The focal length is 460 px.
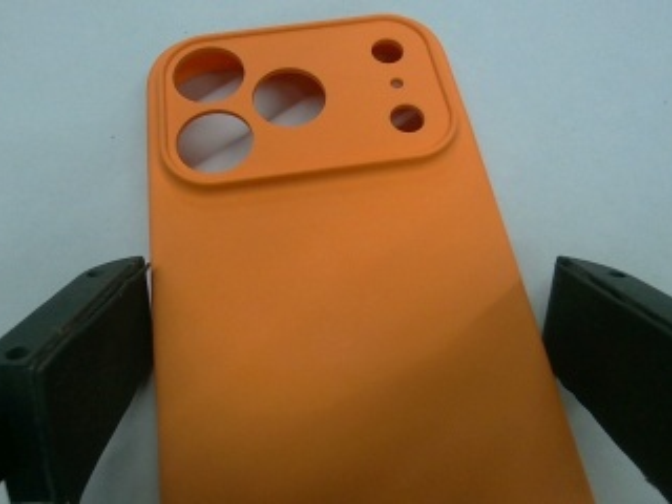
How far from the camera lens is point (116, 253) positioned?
0.342ft

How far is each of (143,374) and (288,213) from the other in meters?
0.041

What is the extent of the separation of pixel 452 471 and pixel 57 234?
100 mm

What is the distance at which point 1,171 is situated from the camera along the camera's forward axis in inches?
4.33

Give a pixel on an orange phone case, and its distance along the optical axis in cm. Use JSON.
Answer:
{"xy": [339, 295], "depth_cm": 8.6}

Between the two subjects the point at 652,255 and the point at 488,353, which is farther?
the point at 652,255

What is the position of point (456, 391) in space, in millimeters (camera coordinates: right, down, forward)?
(21, 25, 82)

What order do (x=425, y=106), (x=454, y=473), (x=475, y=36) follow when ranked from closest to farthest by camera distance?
(x=454, y=473)
(x=425, y=106)
(x=475, y=36)

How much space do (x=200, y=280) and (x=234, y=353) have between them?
0.016 metres

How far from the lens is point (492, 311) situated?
87 millimetres

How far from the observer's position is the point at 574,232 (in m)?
0.114

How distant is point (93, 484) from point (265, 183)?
0.066 m

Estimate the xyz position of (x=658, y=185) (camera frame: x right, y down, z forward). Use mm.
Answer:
(80, -17, 120)

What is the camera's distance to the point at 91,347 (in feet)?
0.211

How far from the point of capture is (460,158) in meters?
0.097

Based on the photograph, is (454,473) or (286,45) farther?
(286,45)

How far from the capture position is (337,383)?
0.264ft

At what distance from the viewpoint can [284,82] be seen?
10.5 cm
